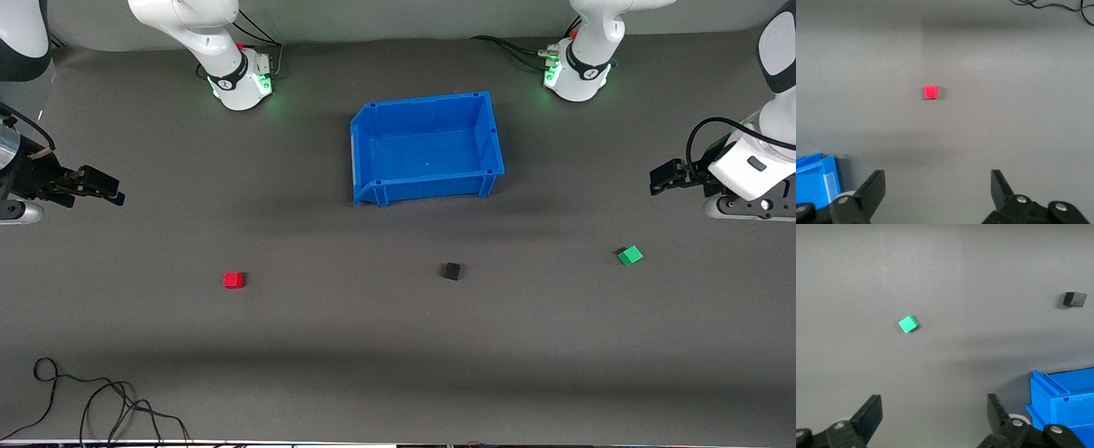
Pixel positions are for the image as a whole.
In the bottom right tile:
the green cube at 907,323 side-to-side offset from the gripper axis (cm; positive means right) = -9.5
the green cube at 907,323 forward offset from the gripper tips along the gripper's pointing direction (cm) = 33.3
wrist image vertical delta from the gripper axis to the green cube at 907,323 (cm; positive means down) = -7.2
